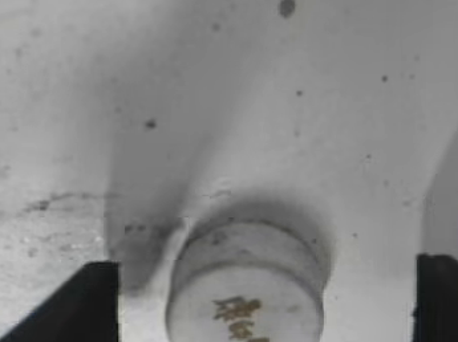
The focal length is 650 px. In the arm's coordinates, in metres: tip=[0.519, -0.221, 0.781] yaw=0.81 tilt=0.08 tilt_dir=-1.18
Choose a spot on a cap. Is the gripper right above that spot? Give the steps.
Cap: pixel (244, 302)
Going straight down, the gripper lands at: (270, 308)
Offset right in the picture ≈ -0.004 m
Offset up in the picture ≈ 0.007 m
Picture right, in the arm's axes = (cos(yaw), sin(yaw)) = (cos(0.81), sin(0.81)) = (0.689, 0.724)
Picture up, in the arm's axes = (-sin(yaw), cos(yaw)) = (-0.724, 0.689)
Move = offset right * picture right + offset up * picture up = -0.004 * (0.689, 0.724) + 0.007 * (-0.724, 0.689) = (-0.008, 0.002) m
Goal = tip + move = (0.519, -0.221) + (-0.008, 0.002) = (0.511, -0.219) m
Distance to move = sqrt((-0.008)^2 + 0.002^2) = 0.008 m
Lined up (within 0.02 m)? 0.008 < 0.02, so yes
